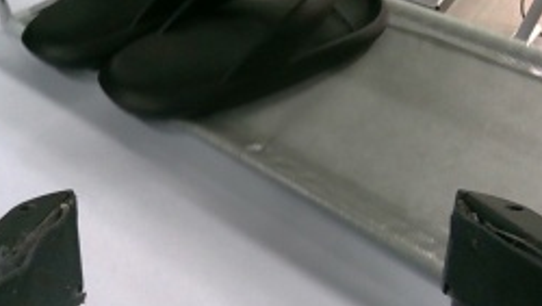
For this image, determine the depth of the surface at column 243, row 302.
about 248 mm
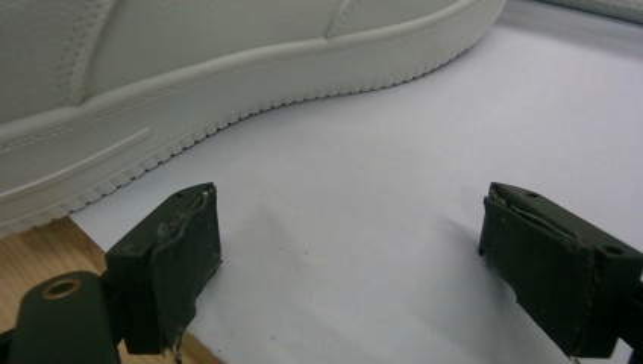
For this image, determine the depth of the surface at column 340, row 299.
about 93 mm
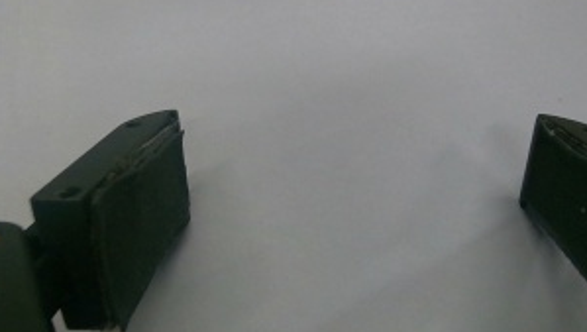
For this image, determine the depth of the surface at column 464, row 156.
about 112 mm
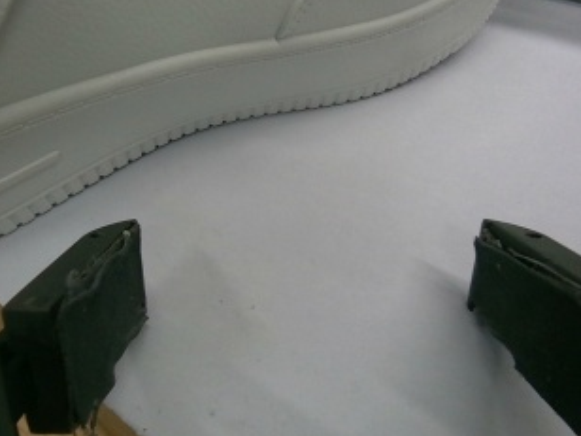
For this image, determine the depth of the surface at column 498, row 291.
about 80 mm
